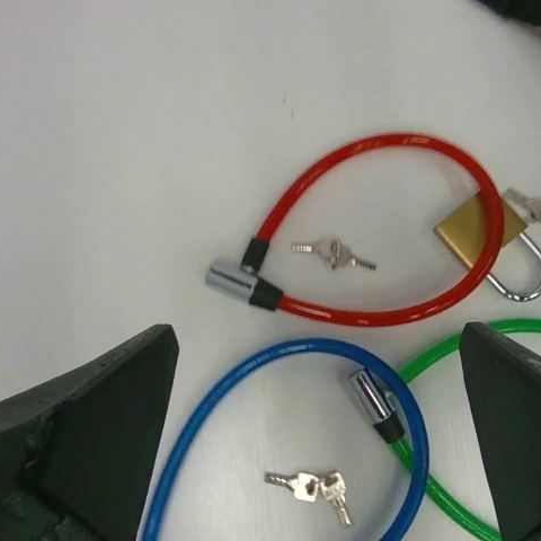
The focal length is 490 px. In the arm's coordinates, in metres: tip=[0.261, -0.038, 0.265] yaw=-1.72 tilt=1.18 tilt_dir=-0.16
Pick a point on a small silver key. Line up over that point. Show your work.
Small silver key: pixel (333, 481)
Going straight down, the gripper lands at: (317, 387)
Error right in the picture ≈ 0.012 m
Error up in the picture ≈ -0.070 m
Picture right, in the arm's axes = (cos(yaw), sin(yaw)) = (cos(-1.72), sin(-1.72)) = (-0.149, -0.989)
Picture up, in the arm's axes = (-sin(yaw), cos(yaw)) = (0.989, -0.149)
Move = error right · picture right + error up · picture up = 0.012 · (-0.149, -0.989) + (-0.070) · (0.989, -0.149) = (-0.071, -0.001) m
Target = tip + move = (0.261, -0.038) + (-0.071, -0.001) = (0.190, -0.039) m
Length of the move = √((-0.071)² + (-0.001)²) = 0.071 m
Already lined up (within 0.02 m)? 0.071 ≥ 0.02, so no
